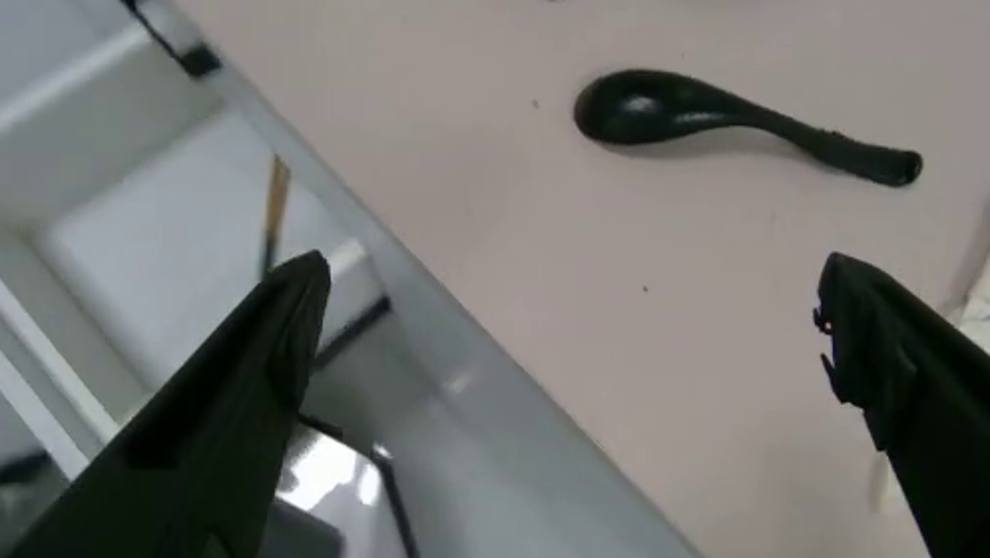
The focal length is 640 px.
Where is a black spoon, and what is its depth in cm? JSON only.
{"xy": [642, 106], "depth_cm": 28.9}
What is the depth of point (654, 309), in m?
0.284
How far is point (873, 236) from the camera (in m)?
0.304
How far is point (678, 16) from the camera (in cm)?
33.0
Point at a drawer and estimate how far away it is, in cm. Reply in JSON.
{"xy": [84, 200], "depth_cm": 69.7}
